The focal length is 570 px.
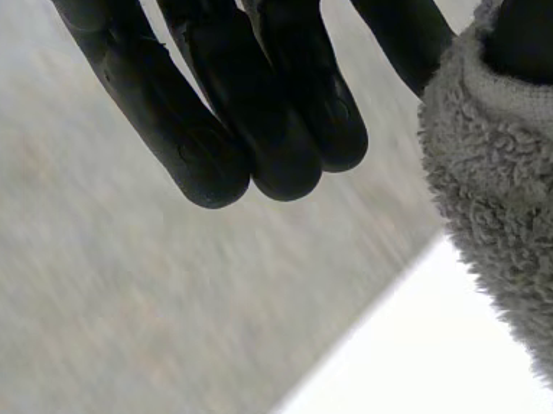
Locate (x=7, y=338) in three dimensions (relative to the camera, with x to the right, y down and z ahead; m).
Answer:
(-0.270, 0.133, 0.611)

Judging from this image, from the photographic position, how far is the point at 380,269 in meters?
0.742

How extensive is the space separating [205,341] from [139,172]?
20.9cm

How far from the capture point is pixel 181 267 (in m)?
0.660

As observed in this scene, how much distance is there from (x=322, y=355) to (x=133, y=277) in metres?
0.257

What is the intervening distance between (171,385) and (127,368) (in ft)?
0.176

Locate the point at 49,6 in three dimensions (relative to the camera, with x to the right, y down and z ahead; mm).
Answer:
(-221, -198, 587)

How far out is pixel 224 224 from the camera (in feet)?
2.197

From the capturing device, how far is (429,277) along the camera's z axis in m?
0.711

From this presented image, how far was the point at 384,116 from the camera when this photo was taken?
71.7 centimetres

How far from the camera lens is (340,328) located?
733 mm

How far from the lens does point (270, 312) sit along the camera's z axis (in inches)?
27.55

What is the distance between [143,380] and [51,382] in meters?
0.093

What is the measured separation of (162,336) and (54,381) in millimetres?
116

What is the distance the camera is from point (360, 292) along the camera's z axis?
2.417 feet

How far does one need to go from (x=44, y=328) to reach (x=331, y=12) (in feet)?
1.561

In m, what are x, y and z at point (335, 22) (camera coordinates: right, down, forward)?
(0.072, -0.224, 0.681)

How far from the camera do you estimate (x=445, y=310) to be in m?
0.643
